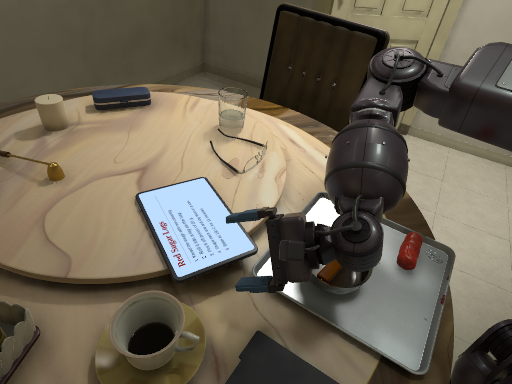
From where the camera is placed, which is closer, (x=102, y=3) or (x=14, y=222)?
(x=14, y=222)

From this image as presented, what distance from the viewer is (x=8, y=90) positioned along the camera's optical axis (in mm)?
1938

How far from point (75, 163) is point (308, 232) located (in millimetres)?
585

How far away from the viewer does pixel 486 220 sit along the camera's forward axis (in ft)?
6.627

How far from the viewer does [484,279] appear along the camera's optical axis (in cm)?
166.1

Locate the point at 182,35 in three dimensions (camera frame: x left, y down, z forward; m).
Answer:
(0.651, -1.387, 3.010)

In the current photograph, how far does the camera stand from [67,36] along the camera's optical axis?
2.117 m

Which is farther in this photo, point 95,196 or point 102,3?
point 102,3

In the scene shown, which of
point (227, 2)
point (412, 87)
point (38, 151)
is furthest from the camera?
point (227, 2)

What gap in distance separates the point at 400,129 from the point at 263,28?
4.756ft

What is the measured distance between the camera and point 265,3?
111.40 inches

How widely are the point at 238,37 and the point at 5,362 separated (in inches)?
123.42

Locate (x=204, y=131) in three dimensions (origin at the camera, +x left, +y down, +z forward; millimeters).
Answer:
(143, -168, 945)

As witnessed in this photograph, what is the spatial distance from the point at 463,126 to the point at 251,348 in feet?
1.679

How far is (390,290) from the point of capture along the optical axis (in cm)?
62.0

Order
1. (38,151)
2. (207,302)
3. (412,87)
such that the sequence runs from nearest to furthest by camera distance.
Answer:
1. (207,302)
2. (412,87)
3. (38,151)

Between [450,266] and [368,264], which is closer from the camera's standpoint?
[368,264]

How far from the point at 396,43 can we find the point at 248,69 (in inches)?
54.43

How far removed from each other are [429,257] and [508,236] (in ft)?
5.391

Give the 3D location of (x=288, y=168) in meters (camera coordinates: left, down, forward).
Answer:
(-0.086, -0.062, 0.899)

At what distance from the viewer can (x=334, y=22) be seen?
43.23 inches

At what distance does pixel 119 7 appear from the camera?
2358 mm

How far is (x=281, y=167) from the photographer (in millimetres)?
842
